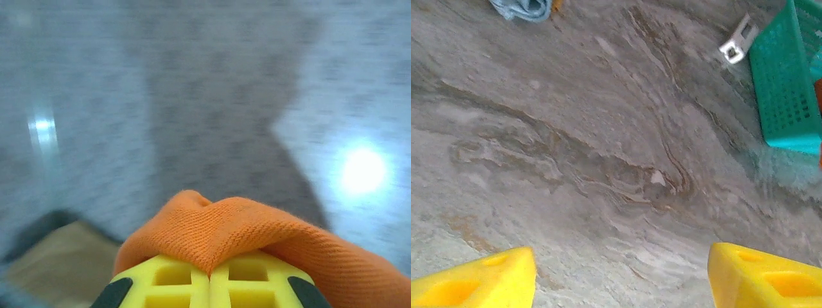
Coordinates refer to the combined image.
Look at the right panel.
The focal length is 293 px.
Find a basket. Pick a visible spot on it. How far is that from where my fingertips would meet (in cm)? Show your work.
Where the fingertips would meet: at (619, 260), depth: about 9.3 cm
Basket: at (783, 83), depth: about 44.0 cm
Ahead = object depth - fingertip depth = 44.0 - 9.3 = 34.7 cm
Right of the fingertips: about 25.4 cm
Down from the fingertips: about -13.7 cm
Total distance = sqrt(ahead^2 + right^2 + down^2) = sqrt(34.7^2 + 25.4^2 + (-13.7)^2) = 45.1 cm
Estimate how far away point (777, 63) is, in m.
0.455
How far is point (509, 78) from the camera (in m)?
0.298
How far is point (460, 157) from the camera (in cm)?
25.7
